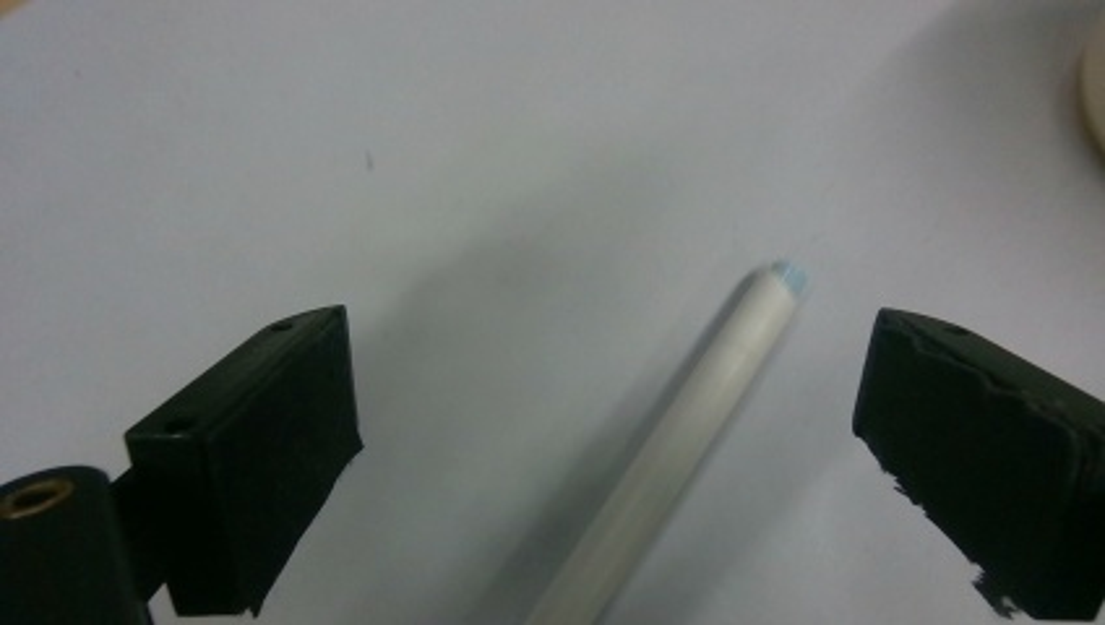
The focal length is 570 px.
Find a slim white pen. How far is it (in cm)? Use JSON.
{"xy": [626, 524], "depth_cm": 13.5}
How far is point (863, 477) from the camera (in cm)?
13.9
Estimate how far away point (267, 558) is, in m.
0.07
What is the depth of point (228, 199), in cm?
17.7
